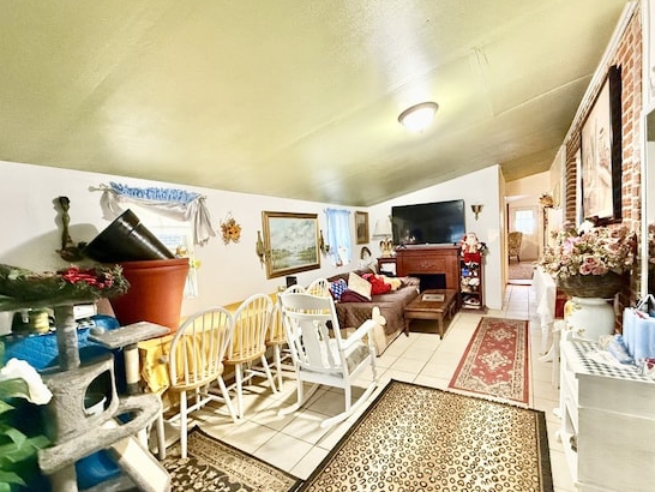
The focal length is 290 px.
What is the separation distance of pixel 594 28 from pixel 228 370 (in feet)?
12.4

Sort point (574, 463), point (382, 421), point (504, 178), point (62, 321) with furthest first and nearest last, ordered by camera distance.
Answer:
point (504, 178) → point (382, 421) → point (574, 463) → point (62, 321)

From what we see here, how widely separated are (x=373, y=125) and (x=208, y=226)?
187 centimetres

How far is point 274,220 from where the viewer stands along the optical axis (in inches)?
149

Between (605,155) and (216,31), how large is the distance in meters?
2.52

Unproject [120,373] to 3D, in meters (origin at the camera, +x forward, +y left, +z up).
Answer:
(1.80, 1.22, -0.77)

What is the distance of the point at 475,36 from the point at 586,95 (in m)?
1.86

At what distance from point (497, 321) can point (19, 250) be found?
4.94m

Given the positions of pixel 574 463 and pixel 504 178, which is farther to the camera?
pixel 504 178

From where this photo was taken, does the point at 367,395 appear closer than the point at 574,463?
No

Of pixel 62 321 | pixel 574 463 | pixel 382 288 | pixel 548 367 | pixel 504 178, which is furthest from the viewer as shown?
pixel 504 178

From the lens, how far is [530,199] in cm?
870

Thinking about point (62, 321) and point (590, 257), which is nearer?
point (62, 321)

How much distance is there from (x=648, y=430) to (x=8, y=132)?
328 cm

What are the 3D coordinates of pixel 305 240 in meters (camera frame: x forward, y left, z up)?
(4.31, 0.30, 0.07)

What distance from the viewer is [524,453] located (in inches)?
62.0

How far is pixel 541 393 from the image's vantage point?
2145 millimetres

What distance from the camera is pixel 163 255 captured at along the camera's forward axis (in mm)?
2156

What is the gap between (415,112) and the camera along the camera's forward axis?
2.23 metres

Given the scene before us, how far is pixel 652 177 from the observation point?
1241 millimetres

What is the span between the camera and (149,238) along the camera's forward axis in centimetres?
210

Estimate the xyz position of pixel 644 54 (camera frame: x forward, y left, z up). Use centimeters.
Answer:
(134, -158, 95)

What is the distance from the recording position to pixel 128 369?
1.60 m
